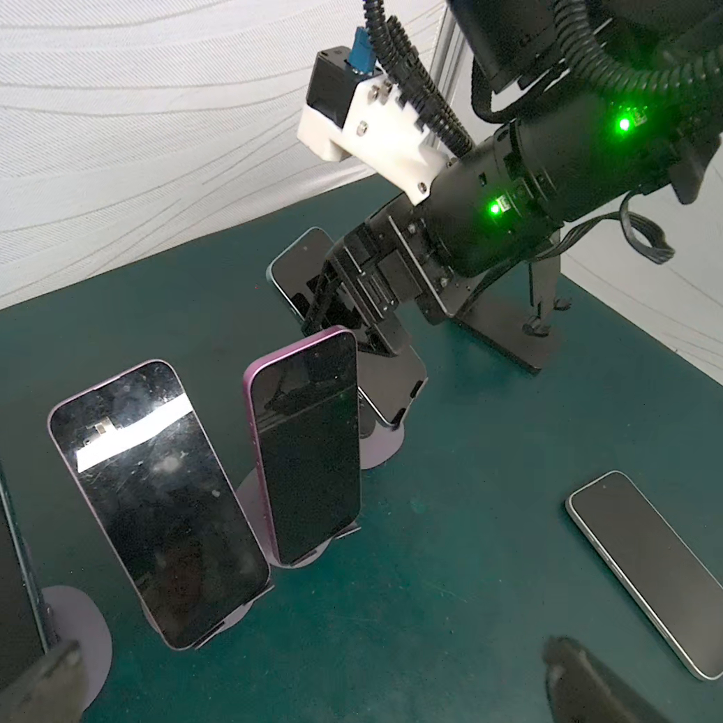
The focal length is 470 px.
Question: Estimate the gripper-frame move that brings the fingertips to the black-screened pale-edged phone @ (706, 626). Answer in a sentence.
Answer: In the end effector's frame, the offset from the fingertips to the black-screened pale-edged phone @ (706, 626) is 30.2 cm to the right, 21.4 cm down and 18.3 cm forward.

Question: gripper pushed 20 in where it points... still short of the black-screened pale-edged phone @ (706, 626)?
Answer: No

